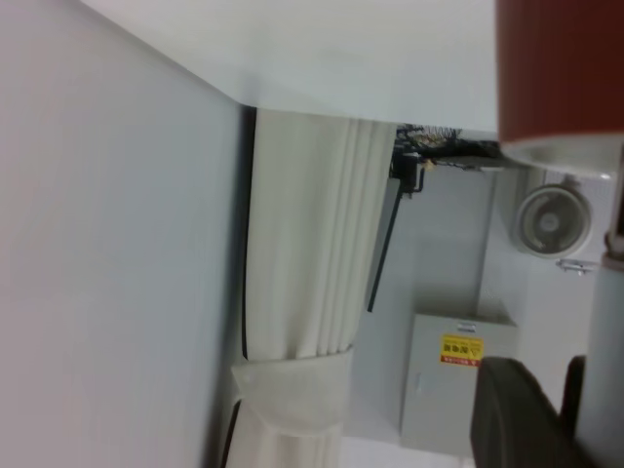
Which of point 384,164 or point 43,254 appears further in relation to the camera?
point 384,164

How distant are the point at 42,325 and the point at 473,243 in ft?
8.884

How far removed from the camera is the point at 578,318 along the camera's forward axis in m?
2.808

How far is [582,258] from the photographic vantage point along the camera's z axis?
2686mm

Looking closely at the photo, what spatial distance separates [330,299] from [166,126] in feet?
1.060

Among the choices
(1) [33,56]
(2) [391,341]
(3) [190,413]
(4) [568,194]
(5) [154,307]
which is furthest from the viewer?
(2) [391,341]

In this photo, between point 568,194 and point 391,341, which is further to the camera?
point 391,341

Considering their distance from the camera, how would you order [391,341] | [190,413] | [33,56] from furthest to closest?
[391,341], [190,413], [33,56]

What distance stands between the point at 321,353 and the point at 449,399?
2.322 meters

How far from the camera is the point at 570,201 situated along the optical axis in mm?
2560

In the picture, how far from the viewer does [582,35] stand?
3.19 inches

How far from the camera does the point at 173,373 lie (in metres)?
0.583

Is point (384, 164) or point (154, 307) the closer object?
point (154, 307)

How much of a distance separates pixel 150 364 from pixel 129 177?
0.589ft

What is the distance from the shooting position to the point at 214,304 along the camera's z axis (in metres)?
0.680

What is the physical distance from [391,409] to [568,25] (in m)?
3.055

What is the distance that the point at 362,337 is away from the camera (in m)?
3.006

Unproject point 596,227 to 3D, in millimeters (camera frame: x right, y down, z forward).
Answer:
(1254, -51, 2597)

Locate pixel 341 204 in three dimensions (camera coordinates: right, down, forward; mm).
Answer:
(40, -40, 678)

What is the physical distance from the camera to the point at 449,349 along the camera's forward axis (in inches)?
112.91

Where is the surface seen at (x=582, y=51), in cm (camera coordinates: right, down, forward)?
(3.7, -2.6, 8.1)

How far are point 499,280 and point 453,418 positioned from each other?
2.312 feet

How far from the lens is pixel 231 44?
36.4 cm
